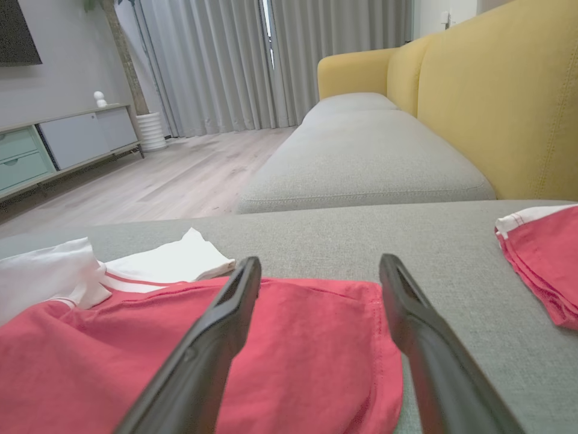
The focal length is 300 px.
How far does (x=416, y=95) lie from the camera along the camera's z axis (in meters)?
1.48

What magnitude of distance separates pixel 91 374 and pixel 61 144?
2.59 meters

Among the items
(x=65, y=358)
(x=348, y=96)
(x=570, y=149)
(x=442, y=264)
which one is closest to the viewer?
(x=65, y=358)

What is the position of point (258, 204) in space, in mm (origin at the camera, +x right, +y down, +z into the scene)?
(-62, -26, 633)

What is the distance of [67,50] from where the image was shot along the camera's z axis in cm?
270.1

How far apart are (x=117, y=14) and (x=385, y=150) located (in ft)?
11.21

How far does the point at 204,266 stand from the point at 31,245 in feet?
1.15

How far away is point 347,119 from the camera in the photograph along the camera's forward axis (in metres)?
1.21

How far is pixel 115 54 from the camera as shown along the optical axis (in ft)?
10.55

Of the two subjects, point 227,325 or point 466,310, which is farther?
point 466,310

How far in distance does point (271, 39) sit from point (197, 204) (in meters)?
2.57

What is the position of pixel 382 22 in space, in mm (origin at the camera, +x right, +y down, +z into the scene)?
(955, -1997, 3086)

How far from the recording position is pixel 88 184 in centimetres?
239.2

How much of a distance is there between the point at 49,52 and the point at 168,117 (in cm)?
150.9

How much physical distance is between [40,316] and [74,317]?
2.8 cm

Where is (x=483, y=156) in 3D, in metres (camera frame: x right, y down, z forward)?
(0.446, -0.141, 0.652)

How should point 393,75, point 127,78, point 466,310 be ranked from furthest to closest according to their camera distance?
1. point 127,78
2. point 393,75
3. point 466,310

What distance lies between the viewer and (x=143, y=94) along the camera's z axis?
3617mm

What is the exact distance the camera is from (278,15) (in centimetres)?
327.7

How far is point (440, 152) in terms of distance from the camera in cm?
69.7

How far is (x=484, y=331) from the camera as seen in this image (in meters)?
0.19

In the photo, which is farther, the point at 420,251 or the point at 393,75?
the point at 393,75

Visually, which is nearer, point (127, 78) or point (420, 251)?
point (420, 251)
